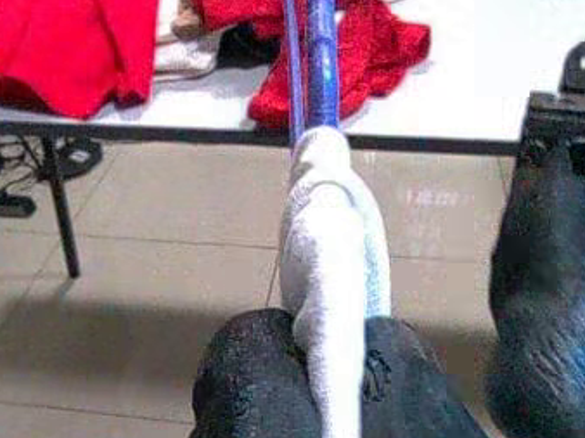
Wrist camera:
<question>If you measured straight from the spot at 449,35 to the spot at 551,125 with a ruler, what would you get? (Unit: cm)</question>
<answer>70cm</answer>
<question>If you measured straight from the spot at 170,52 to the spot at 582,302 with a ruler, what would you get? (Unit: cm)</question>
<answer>65cm</answer>
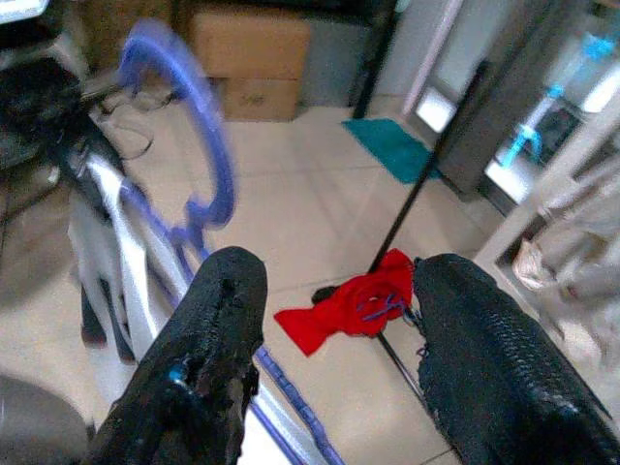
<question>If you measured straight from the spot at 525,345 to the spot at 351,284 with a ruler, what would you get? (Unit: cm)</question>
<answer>101cm</answer>
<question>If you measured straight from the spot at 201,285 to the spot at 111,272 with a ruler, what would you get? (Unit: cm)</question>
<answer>21cm</answer>
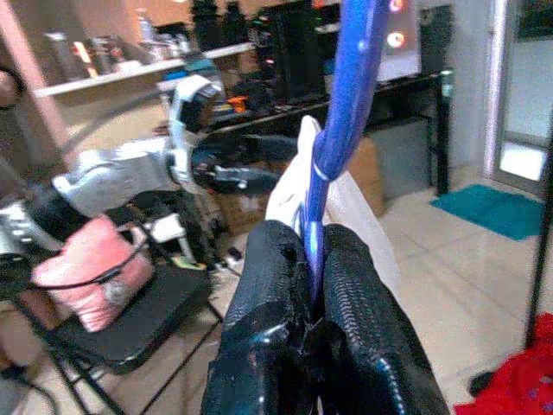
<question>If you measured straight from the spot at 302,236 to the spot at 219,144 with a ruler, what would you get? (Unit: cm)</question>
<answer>30cm</answer>
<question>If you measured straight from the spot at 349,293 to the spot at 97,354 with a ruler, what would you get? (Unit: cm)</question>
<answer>102cm</answer>
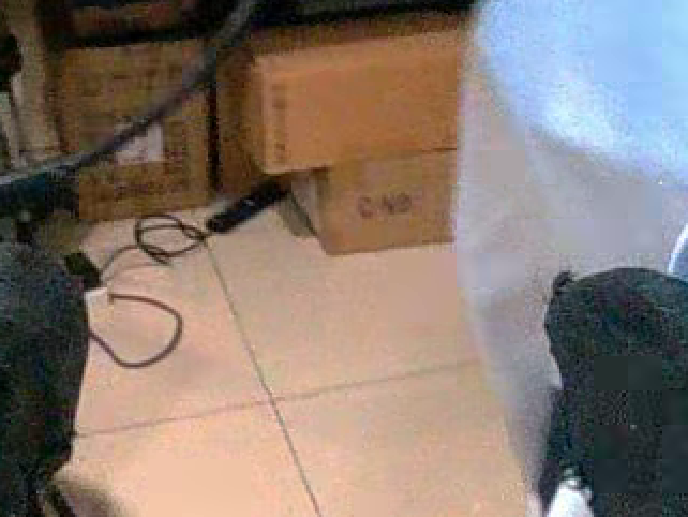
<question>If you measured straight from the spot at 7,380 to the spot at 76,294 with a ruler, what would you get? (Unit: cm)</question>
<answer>3cm</answer>
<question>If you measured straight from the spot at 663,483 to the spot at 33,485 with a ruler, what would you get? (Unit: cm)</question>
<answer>5cm</answer>
